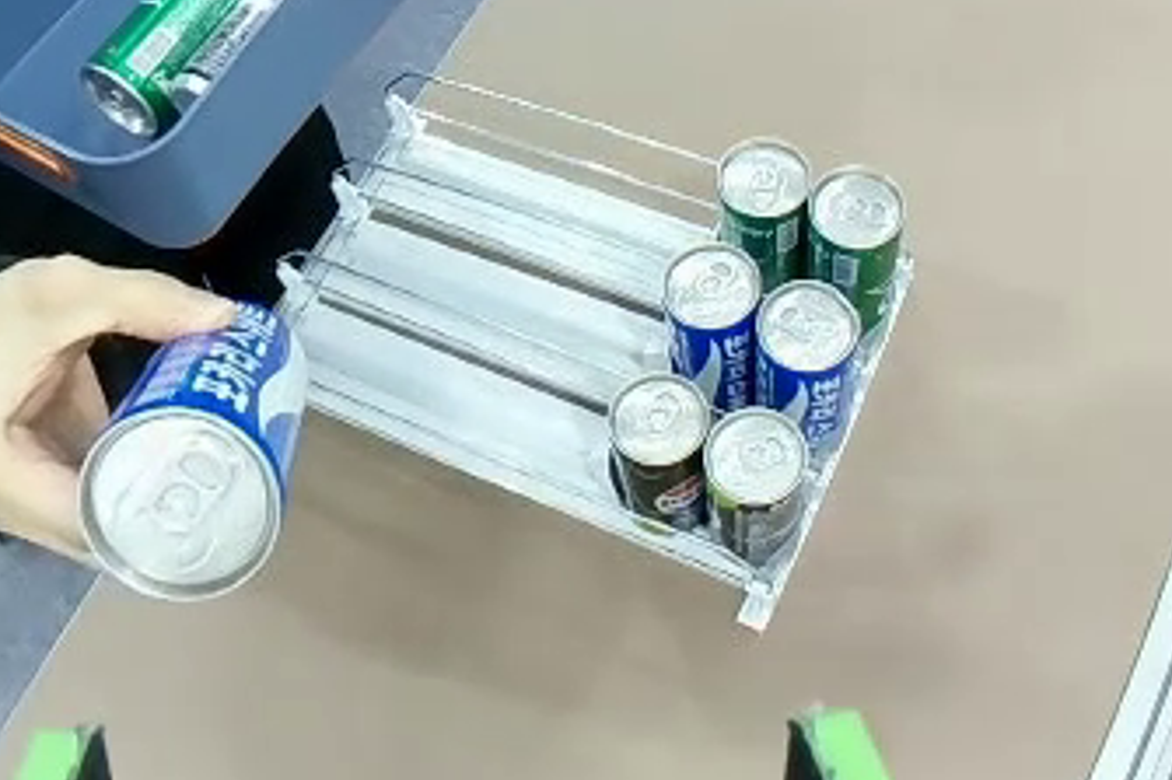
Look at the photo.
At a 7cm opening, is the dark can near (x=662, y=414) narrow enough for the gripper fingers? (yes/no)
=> yes
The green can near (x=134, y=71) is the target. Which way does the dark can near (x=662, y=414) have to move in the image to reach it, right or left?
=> left
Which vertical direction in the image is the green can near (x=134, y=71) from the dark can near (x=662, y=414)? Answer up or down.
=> up
